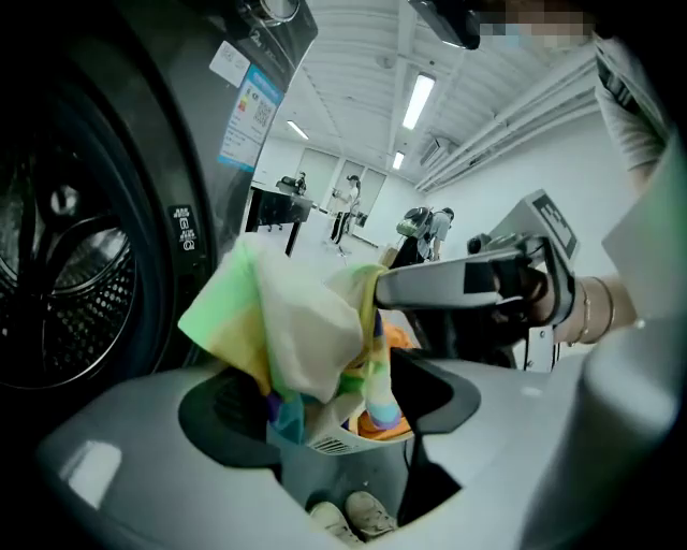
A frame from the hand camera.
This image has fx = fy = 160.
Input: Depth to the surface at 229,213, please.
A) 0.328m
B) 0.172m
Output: B
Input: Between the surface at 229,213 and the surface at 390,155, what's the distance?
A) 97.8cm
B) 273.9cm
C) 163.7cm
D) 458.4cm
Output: D
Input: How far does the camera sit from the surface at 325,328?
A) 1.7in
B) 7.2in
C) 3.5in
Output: C
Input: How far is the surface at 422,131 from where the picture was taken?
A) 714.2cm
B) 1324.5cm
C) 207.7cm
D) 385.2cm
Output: C
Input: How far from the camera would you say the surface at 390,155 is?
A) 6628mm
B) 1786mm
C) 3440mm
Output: C
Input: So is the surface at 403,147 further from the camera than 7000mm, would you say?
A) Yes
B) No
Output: B
